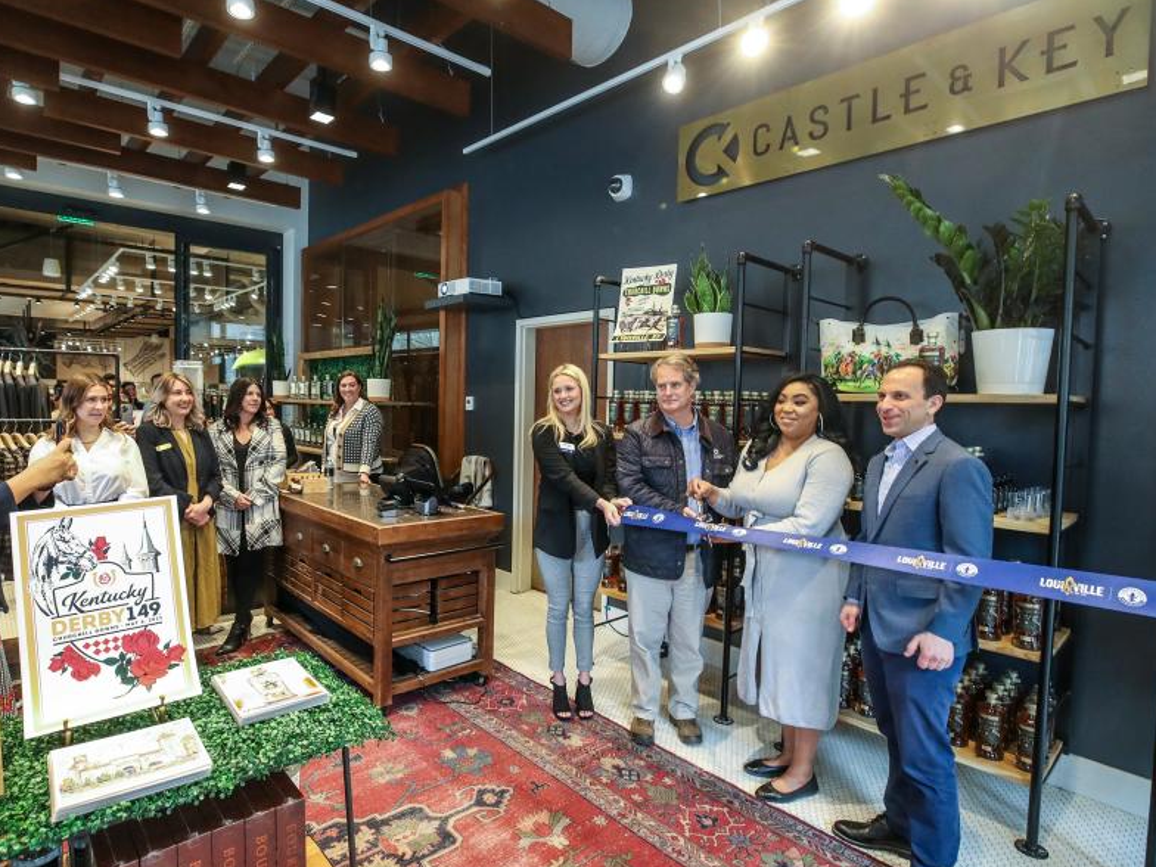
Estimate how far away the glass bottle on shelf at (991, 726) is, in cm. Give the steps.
Opposite edges: (994, 683), (989, 760)
Actual size ≈ 27.8 cm
Size in pixels = √((994 - 989)² + (760 - 683)²) = 77 px
Focal length ≈ 660 px
Depth = focal length × actual size / size in pixels = 660 × 27.8 / 77 = 238.3 cm
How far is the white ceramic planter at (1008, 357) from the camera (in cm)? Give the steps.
Opposite edges: (972, 352), (1052, 352)
Actual size ≈ 28.2 cm
Size in pixels = 1052 - 972 = 80 px
Depth = focal length × actual size / size in pixels = 660 × 28.2 / 80 = 232.7 cm
